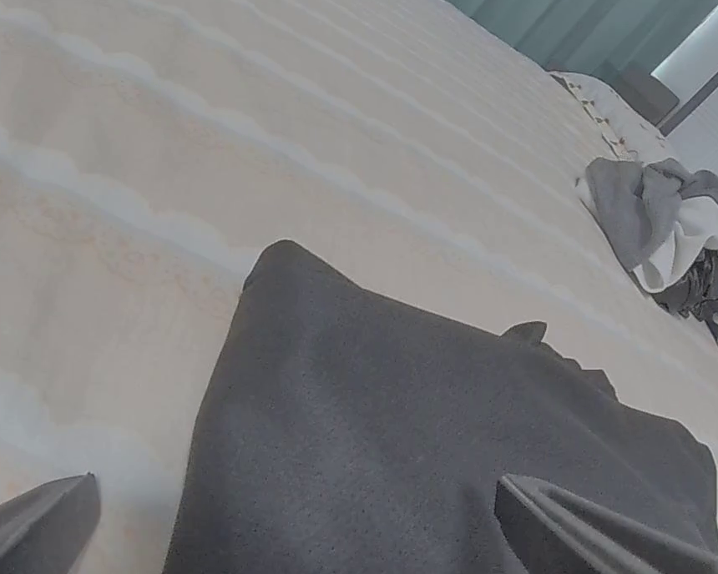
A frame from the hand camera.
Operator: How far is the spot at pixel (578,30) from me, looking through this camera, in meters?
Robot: About 1.422 meters.
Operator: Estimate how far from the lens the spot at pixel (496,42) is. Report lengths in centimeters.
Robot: 100.4 centimeters or so.
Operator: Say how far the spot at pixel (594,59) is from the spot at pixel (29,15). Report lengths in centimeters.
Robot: Around 191.9 centimeters.
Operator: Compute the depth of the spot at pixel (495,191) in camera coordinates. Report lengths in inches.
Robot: 12.5 inches, roughly.
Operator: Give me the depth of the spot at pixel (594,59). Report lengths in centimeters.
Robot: 151.5 centimeters or so.
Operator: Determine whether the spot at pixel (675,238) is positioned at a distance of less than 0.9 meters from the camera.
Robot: Yes
